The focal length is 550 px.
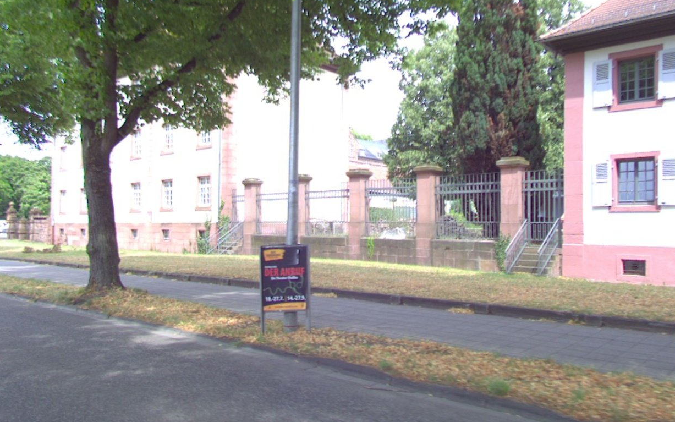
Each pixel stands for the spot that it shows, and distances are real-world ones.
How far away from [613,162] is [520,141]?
11.0 feet

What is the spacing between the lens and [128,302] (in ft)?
33.2

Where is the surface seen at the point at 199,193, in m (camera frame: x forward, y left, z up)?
(30.66, 7.70, 0.93)

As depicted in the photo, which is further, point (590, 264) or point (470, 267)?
point (470, 267)

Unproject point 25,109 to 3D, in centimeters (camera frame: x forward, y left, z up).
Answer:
(2254, 1277, 404)

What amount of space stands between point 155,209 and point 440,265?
20128 millimetres

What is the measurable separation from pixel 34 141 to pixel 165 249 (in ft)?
35.8

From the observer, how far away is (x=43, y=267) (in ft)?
70.4

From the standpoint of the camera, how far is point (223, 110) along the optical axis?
15748mm

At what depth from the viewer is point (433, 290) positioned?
1132cm

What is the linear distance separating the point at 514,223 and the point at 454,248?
7.98 ft

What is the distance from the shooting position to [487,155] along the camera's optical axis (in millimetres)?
19096

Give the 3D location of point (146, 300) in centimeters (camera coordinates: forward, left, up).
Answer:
(1038, 361, -164)

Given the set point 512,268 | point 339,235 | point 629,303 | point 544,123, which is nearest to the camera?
point 629,303

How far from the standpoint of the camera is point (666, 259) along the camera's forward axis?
49.8 ft

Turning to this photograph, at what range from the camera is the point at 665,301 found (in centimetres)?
938

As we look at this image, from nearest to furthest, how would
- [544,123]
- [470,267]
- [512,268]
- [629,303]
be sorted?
[629,303] < [512,268] < [470,267] < [544,123]

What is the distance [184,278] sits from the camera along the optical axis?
15111 millimetres

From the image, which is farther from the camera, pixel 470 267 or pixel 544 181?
pixel 470 267

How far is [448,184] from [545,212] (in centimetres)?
373

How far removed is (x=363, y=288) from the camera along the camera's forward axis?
11933 millimetres

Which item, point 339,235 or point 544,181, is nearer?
point 544,181

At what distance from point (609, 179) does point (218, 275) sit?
1167 cm
